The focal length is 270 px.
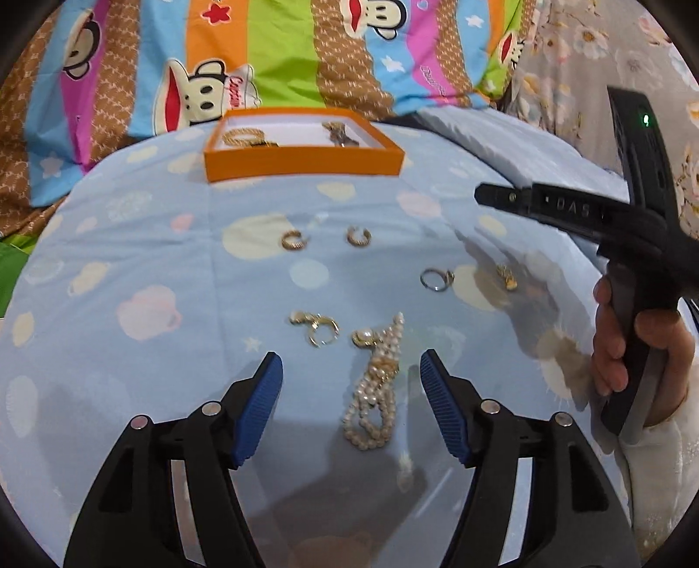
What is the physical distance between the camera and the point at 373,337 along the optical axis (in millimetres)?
142

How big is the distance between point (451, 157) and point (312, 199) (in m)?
0.284

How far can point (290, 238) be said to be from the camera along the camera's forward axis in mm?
187

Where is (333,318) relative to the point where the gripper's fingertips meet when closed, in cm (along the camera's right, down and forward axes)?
(-0.9, -1.5, 1.9)

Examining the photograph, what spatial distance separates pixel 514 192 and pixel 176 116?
0.543m

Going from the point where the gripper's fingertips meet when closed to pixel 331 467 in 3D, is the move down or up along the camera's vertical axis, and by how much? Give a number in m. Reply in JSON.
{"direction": "down", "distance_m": 0.046}

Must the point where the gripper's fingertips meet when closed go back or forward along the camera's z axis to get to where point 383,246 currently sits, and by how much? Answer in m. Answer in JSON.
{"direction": "forward", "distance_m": 0.065}

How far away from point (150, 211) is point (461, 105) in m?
0.794

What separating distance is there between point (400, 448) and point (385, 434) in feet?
0.034

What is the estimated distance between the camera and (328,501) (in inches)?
3.41

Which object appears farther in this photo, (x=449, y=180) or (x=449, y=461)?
(x=449, y=180)

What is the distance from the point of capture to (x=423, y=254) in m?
0.198

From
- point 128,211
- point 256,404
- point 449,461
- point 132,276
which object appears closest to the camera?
point 256,404

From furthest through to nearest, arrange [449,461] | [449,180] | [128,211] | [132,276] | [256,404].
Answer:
[449,180] > [128,211] > [132,276] > [449,461] > [256,404]

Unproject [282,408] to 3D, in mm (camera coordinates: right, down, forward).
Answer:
(-31, 58, 112)

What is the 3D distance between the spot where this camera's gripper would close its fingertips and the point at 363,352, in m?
0.011

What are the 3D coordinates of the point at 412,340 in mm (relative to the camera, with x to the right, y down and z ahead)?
(35, 32, 147)

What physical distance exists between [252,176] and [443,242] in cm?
18.8

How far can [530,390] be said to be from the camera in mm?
132

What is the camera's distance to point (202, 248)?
0.556ft

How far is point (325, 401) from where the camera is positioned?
118 millimetres

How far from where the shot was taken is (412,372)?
5.25 inches

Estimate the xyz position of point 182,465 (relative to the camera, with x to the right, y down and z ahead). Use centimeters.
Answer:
(-7.6, 8.3, 8.3)

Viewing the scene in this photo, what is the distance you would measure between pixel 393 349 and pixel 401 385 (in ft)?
0.063

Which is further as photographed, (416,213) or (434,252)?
(416,213)

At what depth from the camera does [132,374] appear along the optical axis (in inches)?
4.07

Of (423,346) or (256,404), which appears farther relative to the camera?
(423,346)
